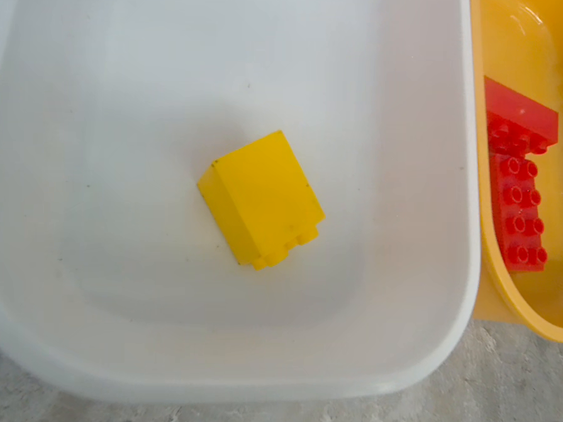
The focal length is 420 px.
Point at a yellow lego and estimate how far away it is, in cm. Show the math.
Position in the image: (258, 198)
Endpoints: (235, 150), (289, 253)
Apparent span = sqrt((289 - 235)**2 + (253 - 150)**2) = 116 px
Real span ~ 4.3 cm
Depth = focal length * real span / apparent span = 420 * 4.3 / 116 = 15.6 cm
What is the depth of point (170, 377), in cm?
10.9
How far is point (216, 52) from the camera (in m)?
0.198
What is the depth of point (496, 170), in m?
0.244
